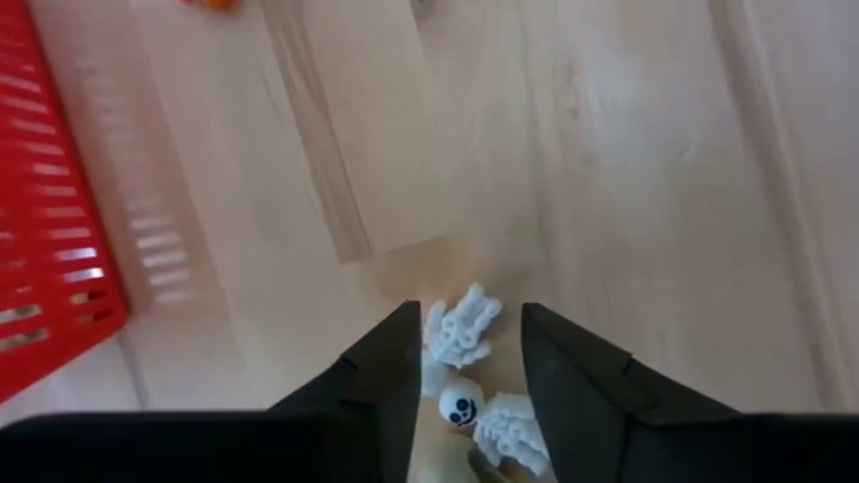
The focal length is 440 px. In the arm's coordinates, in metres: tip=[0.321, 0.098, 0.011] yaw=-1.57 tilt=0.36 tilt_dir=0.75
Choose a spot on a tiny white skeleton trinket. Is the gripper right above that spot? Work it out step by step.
Tiny white skeleton trinket: at (463, 352)
Where the gripper would land: (481, 308)
Gap right in the image ≈ -0.004 m
Gap up in the image ≈ -0.013 m
Image right, in the arm's axes = (cos(yaw), sin(yaw)) = (cos(-1.57), sin(-1.57)) = (0.001, -1.000)
Image up, in the arm's axes = (-sin(yaw), cos(yaw)) = (1.000, 0.001)
Move = gap right × image right + gap up × image up = -0.004 × (0.001, -1.000) + (-0.013) × (1.000, 0.001) = (-0.013, 0.004) m
Target = tip + move = (0.321, 0.098) + (-0.013, 0.004) = (0.308, 0.102) m
Distance to move = √((-0.013)² + 0.004²) = 0.014 m
Lined up (within 0.02 m)? 0.014 < 0.02, so yes
